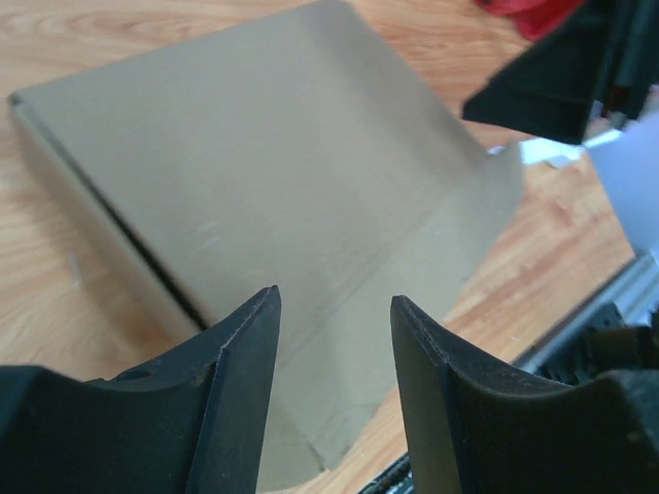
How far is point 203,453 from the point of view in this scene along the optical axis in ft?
0.225

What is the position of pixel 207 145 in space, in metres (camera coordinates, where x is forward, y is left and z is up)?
(0.219, 0.070, 0.057)

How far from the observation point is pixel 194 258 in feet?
0.629

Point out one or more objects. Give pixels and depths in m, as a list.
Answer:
- paper box (278, 154): 0.236 m

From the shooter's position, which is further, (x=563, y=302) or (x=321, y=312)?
(x=563, y=302)

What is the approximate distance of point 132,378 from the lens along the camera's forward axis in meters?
0.070

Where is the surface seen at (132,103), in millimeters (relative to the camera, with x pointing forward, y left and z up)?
(211, 108, 78)

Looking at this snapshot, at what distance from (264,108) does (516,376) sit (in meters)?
0.218

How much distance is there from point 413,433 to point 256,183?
15.9cm

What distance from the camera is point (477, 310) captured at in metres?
0.404

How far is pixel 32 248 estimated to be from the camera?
0.224 metres

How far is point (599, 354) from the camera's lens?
1.492 ft

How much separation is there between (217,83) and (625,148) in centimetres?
69.5

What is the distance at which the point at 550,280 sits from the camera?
0.489 m

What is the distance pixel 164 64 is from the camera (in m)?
0.228

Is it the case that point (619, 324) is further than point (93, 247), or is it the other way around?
point (619, 324)

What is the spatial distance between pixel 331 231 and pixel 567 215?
0.459 m
